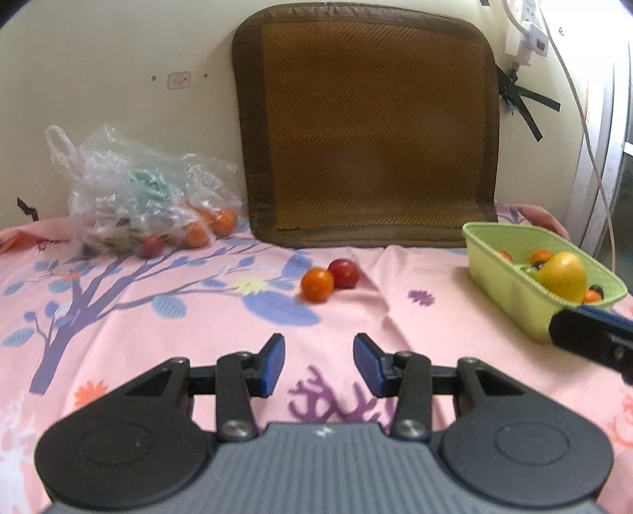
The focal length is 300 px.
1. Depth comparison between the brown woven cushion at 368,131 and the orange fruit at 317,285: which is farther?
In this photo, of the brown woven cushion at 368,131 and the orange fruit at 317,285, the more distant one is the brown woven cushion.
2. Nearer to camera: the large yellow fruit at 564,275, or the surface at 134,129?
Looking at the large yellow fruit at 564,275 and the surface at 134,129, what sits nearer the lens is the large yellow fruit at 564,275.
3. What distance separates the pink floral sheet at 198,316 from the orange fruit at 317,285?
The 3D distance between the pink floral sheet at 198,316 and the orange fruit at 317,285 comes to 10.3 centimetres.
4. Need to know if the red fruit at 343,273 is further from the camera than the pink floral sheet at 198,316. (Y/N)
Y
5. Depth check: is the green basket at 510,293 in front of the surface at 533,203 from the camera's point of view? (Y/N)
Y
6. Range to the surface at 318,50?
The camera is separated from the surface at 318,50 by 30.1 centimetres.
